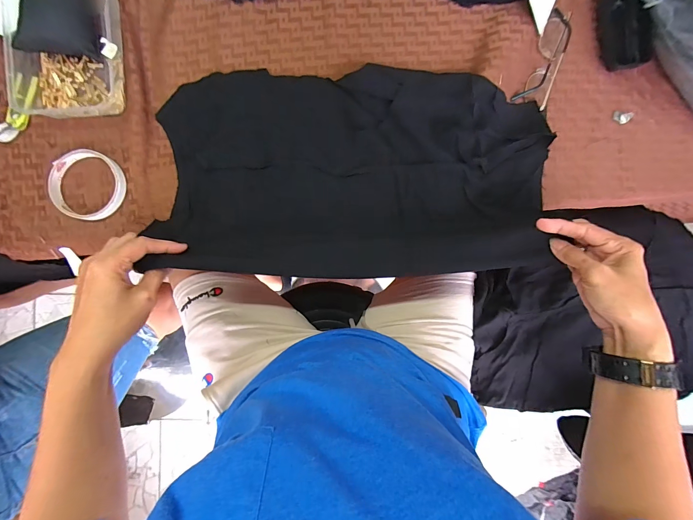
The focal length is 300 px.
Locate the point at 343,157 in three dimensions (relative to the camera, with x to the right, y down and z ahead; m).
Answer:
(-0.004, -0.134, 0.392)

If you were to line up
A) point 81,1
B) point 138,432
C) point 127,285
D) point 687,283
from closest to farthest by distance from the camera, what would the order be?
point 127,285 → point 81,1 → point 687,283 → point 138,432

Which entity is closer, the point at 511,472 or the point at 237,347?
the point at 237,347

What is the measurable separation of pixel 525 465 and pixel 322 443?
1165mm

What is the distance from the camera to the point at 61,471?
263mm

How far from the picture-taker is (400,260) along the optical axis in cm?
39.4

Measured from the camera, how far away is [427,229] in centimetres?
39.4

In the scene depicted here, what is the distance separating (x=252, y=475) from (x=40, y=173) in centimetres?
43.8

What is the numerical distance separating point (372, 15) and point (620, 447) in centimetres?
57.5

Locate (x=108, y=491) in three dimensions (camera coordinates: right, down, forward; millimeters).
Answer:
(-234, 227, 294)

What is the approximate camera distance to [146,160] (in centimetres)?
37.8

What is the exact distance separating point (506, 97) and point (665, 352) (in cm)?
33.7

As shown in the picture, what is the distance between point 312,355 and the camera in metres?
0.42

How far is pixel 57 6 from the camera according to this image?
1.174 ft

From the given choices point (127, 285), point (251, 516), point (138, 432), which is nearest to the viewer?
point (251, 516)

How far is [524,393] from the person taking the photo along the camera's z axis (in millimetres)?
507

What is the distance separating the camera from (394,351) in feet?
1.48

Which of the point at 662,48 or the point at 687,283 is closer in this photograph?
the point at 662,48

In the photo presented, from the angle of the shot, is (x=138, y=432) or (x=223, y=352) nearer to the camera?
(x=223, y=352)

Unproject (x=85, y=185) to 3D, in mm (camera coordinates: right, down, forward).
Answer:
(-326, -93, 375)

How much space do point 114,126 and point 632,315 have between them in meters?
0.62

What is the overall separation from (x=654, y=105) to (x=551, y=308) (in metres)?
0.32

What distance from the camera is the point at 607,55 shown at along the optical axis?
41.2cm
